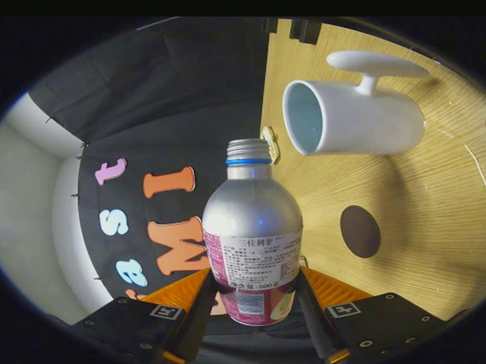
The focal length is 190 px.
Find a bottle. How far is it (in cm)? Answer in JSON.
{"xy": [251, 213], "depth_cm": 10.0}
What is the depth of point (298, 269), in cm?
12.7
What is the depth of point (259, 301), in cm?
11.1
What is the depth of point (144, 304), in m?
0.074
